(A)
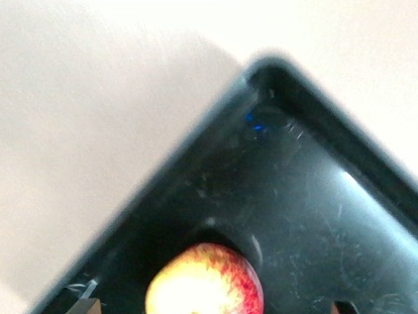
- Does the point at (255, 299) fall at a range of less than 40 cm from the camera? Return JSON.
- {"estimate": true}
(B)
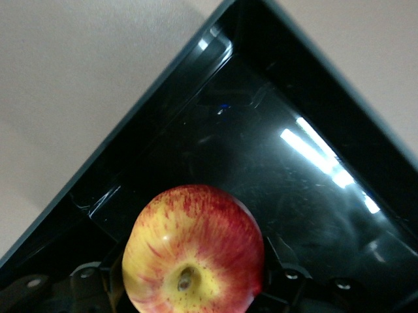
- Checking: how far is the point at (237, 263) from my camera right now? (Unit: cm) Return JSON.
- {"estimate_cm": 11.2}
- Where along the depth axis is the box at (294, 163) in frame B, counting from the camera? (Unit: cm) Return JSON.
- {"estimate_cm": 23.2}
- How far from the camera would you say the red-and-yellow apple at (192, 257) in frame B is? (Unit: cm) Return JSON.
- {"estimate_cm": 11.1}
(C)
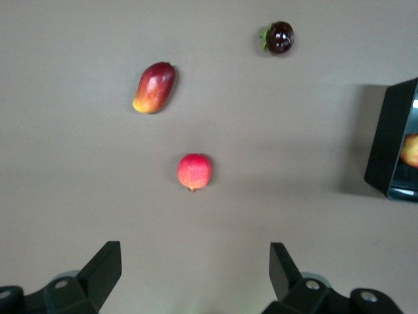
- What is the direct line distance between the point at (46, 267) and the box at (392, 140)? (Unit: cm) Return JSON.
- {"estimate_cm": 89.6}
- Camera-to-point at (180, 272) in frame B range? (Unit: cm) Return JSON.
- {"estimate_cm": 11.4}
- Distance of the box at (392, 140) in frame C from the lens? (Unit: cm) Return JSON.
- {"estimate_cm": 50.6}
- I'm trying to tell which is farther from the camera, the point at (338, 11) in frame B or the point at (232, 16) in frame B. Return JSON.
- {"estimate": "point at (338, 11) in frame B"}
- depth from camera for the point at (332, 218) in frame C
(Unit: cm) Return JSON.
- {"estimate_cm": 61.5}
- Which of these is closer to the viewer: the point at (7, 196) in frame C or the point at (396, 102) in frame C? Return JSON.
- {"estimate": "point at (396, 102) in frame C"}
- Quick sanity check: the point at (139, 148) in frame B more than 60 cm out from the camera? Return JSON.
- {"estimate": false}
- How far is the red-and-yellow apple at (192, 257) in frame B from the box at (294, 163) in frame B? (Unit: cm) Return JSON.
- {"estimate_cm": 15.3}
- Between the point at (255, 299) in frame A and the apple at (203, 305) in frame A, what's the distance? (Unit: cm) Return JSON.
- {"estimate_cm": 3.2}
